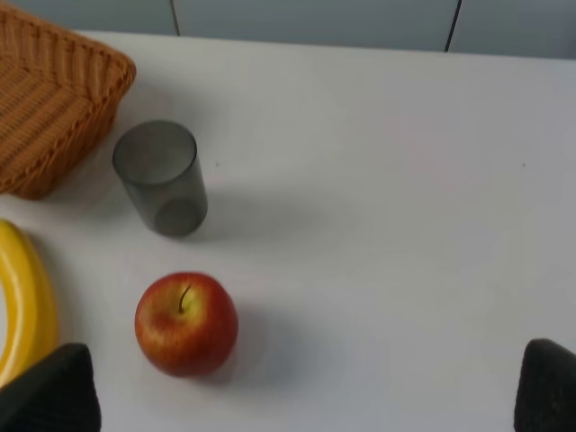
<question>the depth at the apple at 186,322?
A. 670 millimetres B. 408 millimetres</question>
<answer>B</answer>
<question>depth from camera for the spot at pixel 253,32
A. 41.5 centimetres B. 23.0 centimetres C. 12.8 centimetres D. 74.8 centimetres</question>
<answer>D</answer>
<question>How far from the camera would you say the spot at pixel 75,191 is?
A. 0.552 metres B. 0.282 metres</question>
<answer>A</answer>
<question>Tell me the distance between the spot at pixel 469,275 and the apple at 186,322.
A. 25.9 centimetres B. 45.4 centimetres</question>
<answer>A</answer>
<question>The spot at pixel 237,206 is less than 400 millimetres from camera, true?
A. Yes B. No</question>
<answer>B</answer>
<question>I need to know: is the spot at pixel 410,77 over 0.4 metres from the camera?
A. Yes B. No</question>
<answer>A</answer>
